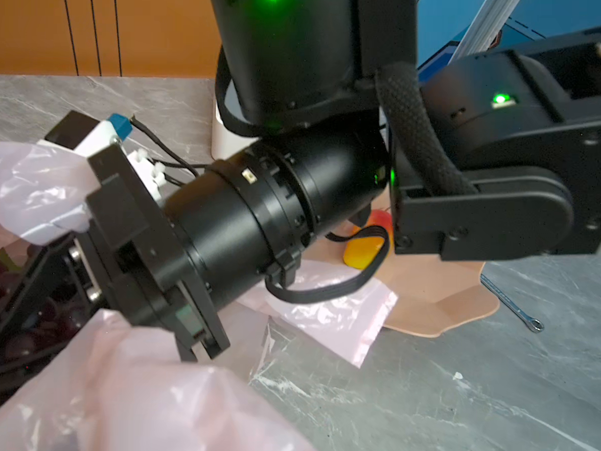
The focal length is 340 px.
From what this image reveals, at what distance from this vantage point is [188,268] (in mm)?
99

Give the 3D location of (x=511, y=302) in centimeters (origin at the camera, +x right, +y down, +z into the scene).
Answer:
(26.6, 9.5, 49.1)

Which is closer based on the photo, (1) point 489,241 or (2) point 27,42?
(1) point 489,241

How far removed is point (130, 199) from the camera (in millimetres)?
106

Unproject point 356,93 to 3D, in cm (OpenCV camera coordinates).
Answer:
(1.7, -4.1, 12.3)

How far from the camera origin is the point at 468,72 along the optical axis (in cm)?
13.6

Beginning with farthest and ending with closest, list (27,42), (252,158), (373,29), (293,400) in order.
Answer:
1. (27,42)
2. (293,400)
3. (252,158)
4. (373,29)

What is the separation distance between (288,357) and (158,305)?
25.1cm

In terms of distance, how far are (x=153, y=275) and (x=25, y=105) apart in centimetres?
52.7

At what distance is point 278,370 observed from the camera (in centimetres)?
31.9

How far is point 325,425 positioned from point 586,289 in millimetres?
464

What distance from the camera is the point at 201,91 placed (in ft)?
1.98

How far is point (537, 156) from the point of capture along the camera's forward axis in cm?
12.1

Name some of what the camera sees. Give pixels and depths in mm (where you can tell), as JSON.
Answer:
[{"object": "plastic bag", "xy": [161, 450]}, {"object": "small metal pin", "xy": [514, 307], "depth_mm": 487}, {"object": "yellow-orange fruit", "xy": [361, 253]}]

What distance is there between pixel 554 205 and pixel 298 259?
3.19 inches

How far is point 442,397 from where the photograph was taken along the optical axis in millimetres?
365

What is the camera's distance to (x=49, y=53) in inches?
20.04

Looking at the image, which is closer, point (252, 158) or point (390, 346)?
point (252, 158)
